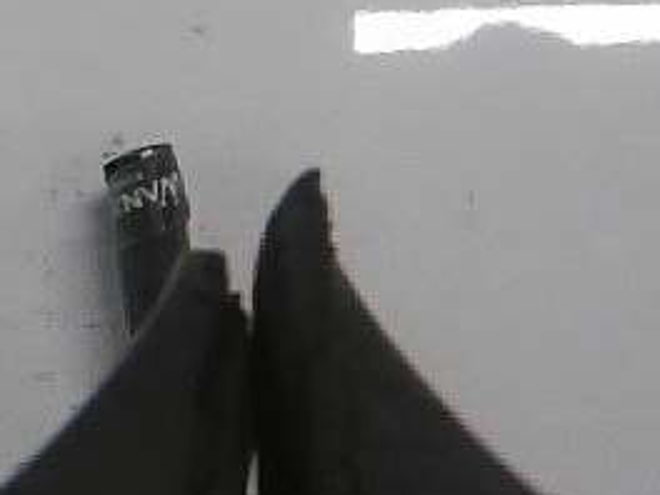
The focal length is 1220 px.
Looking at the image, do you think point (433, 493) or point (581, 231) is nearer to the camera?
point (433, 493)

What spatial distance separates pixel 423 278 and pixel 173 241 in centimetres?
7.5

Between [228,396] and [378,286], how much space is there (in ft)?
0.82

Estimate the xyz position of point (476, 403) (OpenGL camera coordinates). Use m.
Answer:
(0.041, -0.043, -0.359)

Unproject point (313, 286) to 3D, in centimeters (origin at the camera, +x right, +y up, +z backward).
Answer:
(-0.1, -0.3, -10.8)

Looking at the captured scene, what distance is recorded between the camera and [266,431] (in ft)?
0.36

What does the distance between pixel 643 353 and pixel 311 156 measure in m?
0.11

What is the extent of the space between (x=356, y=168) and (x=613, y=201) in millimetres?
73

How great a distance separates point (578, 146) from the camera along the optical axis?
0.35 m

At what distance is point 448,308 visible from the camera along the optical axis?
355mm

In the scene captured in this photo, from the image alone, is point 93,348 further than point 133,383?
Yes

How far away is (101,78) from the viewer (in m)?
0.34

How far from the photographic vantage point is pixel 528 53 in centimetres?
34.6

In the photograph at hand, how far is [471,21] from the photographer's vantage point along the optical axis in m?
0.34

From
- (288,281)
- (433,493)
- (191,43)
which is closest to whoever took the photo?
(433,493)

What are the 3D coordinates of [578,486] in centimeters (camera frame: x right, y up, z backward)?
(6.9, -6.5, -36.3)

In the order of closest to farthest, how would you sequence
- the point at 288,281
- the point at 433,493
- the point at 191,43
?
the point at 433,493
the point at 288,281
the point at 191,43

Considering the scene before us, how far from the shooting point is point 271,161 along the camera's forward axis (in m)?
0.35

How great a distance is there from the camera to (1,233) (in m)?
0.35

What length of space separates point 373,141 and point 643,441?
11.2 cm

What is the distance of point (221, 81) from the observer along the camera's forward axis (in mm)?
344

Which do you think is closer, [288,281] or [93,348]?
[288,281]

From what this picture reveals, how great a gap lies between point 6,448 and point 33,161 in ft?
0.27
